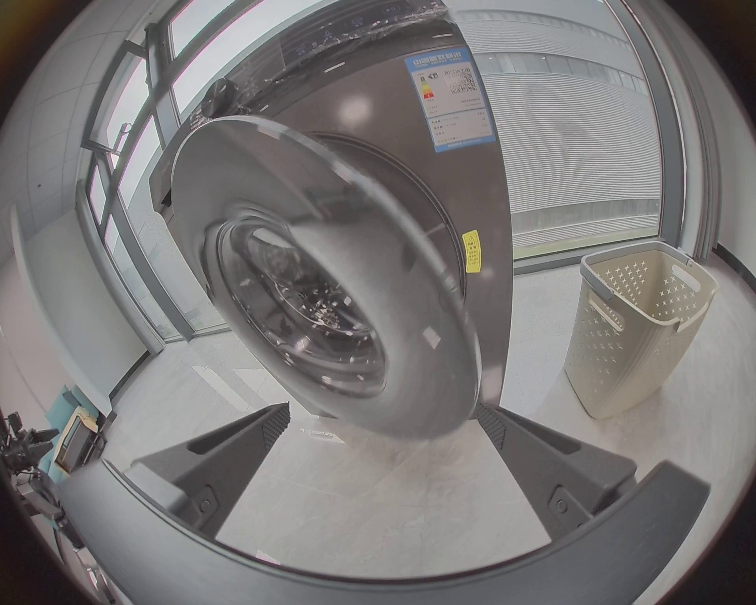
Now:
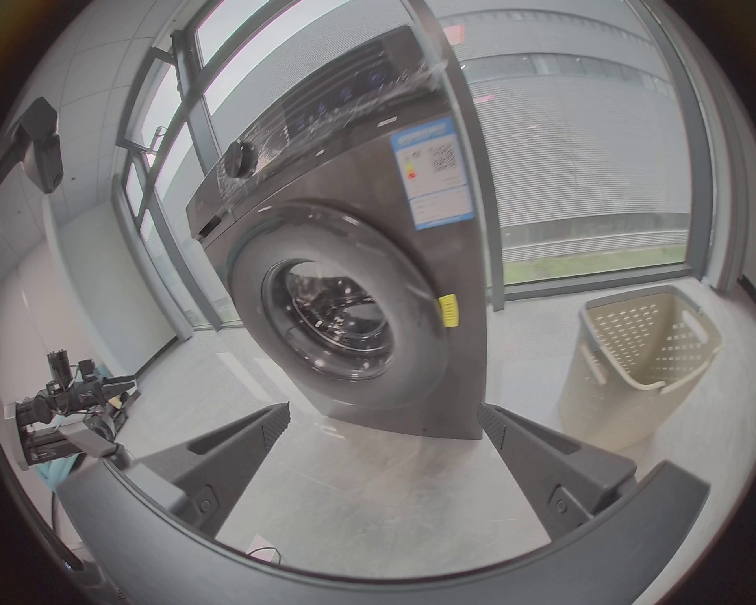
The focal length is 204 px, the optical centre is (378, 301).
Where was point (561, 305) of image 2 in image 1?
[546, 279]
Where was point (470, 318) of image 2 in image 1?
[494, 261]
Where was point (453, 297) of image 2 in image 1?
[475, 234]
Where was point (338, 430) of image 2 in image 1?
[331, 431]
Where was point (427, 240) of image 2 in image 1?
[446, 167]
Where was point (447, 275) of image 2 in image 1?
[468, 208]
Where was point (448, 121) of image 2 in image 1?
[464, 50]
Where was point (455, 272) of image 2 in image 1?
[477, 204]
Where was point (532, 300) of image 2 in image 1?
[516, 277]
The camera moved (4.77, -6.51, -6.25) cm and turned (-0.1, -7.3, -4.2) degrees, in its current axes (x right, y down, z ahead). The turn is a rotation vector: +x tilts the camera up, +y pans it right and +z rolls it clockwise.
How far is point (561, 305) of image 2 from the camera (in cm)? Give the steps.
Match in image 1: (546, 279)
Lens distortion: too large to triangulate
Estimated depth: about 78.3 cm
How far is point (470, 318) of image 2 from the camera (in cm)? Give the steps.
Match in image 1: (494, 261)
Lens distortion: too large to triangulate
Estimated depth: about 27.6 cm
